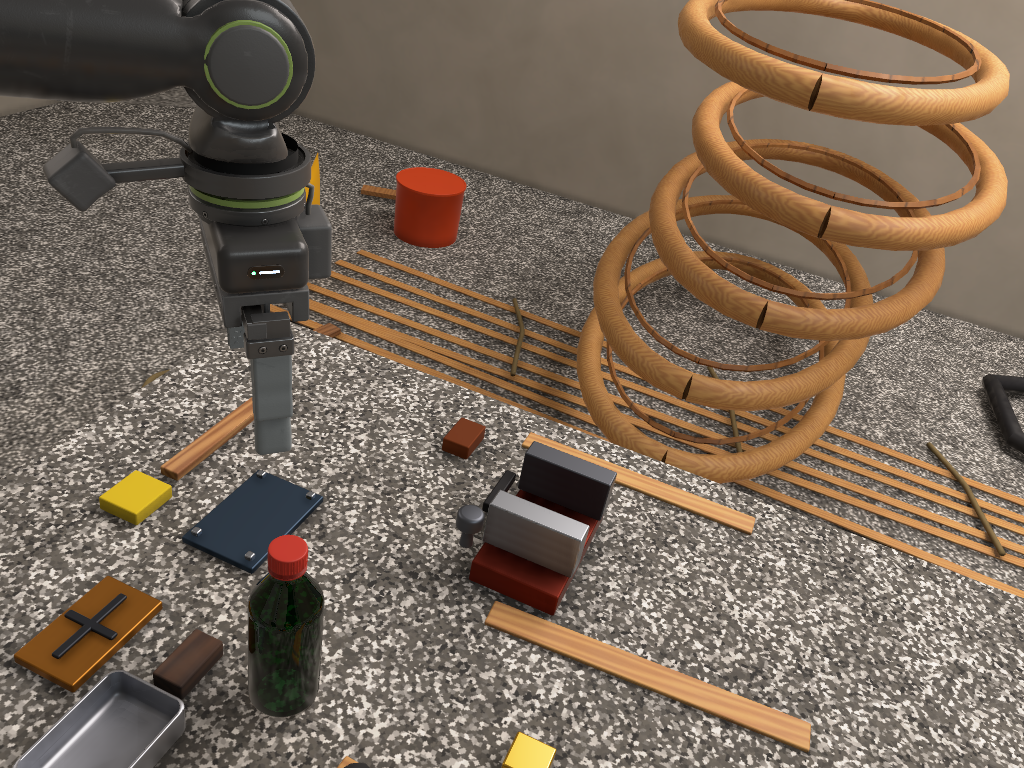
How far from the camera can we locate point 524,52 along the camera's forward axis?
369.5 cm

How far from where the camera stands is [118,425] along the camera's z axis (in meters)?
0.942

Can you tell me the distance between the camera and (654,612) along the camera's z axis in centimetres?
84.4

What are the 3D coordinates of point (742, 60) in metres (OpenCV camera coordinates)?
(0.443, -0.622, 1.661)

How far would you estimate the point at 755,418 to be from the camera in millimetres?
2629

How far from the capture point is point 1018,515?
2.434m

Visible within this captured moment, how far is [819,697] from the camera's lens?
31.12 inches

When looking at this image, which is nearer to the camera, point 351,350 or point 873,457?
point 351,350

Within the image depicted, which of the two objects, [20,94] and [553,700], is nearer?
[20,94]

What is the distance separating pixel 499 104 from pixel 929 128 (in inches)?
73.51

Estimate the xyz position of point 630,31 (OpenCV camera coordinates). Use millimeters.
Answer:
(479, -1423, 3491)

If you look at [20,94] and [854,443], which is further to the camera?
[854,443]

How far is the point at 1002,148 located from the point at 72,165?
11.486 feet

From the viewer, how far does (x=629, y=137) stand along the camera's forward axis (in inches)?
145.36

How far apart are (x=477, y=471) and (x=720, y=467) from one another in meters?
1.245

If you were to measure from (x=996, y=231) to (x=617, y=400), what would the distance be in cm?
182.4

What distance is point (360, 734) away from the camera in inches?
26.95

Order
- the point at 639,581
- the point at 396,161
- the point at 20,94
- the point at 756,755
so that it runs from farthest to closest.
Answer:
the point at 396,161, the point at 639,581, the point at 756,755, the point at 20,94

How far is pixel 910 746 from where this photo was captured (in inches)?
29.99

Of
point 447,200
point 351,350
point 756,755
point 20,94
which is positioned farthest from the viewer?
point 447,200

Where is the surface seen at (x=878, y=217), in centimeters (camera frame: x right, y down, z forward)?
(71.6, -32.6, 169.0)

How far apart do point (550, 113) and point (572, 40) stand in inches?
12.49

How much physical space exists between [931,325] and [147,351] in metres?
2.871
